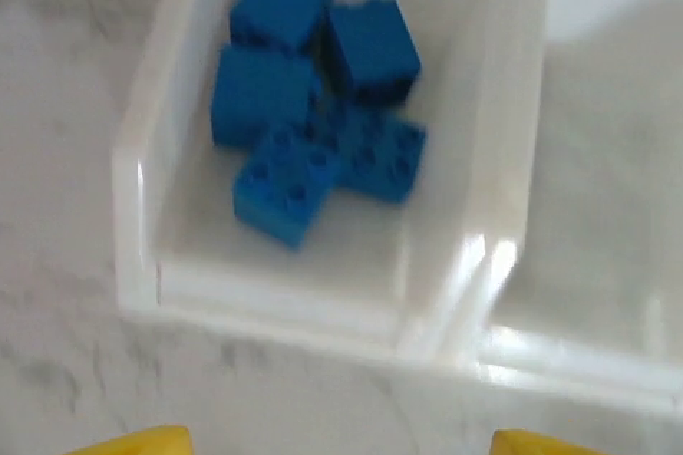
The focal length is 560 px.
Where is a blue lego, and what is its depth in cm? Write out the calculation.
Pixel: (372, 62)
Endpoints: (359, 3), (381, 105)
Span in the image = sqrt((381 - 359)^2 + (105 - 3)^2) = 104 px
Real span ≈ 4.4 cm
Depth = focal length * real span / span in the image = 560 * 4.4 / 104 = 23.7 cm
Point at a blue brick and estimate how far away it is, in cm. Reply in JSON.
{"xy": [279, 12], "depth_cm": 23.6}
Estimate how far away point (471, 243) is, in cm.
18.2
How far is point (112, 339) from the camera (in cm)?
23.2
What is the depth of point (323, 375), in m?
0.243
